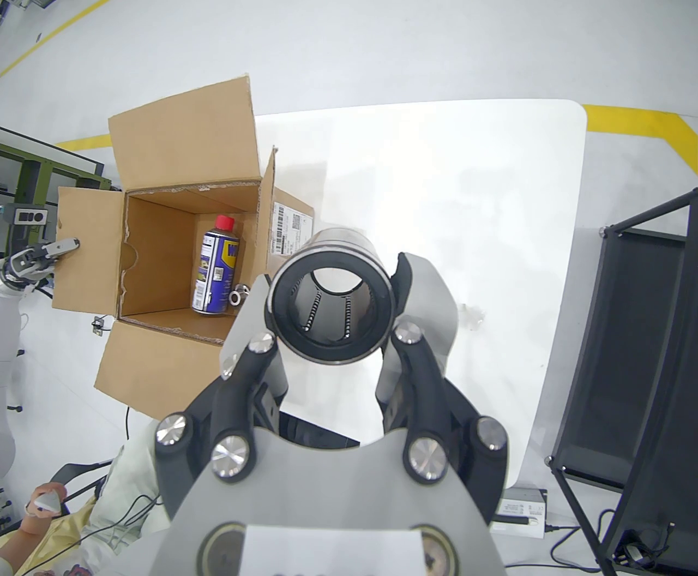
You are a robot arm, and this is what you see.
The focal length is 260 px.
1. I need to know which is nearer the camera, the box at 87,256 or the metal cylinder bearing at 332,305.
The metal cylinder bearing.
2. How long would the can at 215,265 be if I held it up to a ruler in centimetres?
Looks like 19.4 centimetres.
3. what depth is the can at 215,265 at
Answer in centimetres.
I'd estimate 49.6 centimetres.
